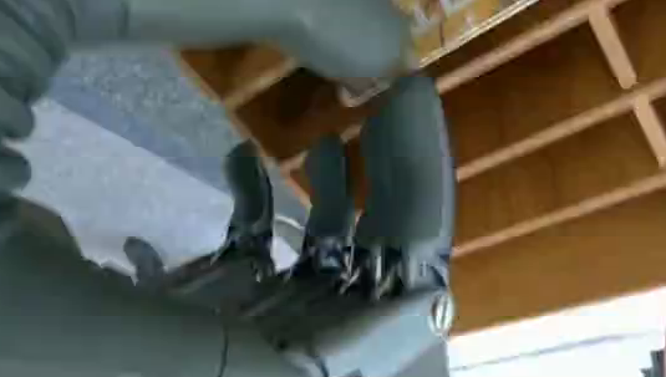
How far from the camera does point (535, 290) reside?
0.17 m

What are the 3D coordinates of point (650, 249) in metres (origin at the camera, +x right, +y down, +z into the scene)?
(0.091, 0.018, 0.148)

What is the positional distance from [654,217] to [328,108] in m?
0.10

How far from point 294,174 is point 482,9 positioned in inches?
3.33

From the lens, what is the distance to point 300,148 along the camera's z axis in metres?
0.16

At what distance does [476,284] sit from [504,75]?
73mm

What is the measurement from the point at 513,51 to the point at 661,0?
40 mm

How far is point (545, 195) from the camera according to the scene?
0.15 metres

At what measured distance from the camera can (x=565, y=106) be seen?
0.13m

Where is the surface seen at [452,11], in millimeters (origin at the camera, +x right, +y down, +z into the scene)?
(23, -34, 104)

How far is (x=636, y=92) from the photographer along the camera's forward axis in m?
0.12

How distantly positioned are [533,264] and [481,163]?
49 millimetres

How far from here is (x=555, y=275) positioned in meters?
0.16

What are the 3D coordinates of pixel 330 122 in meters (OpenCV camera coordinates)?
(0.000, -0.019, 0.160)

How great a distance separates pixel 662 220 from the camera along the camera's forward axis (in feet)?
0.49

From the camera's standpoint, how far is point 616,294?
0.15 metres

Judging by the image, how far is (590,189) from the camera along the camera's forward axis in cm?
14.2
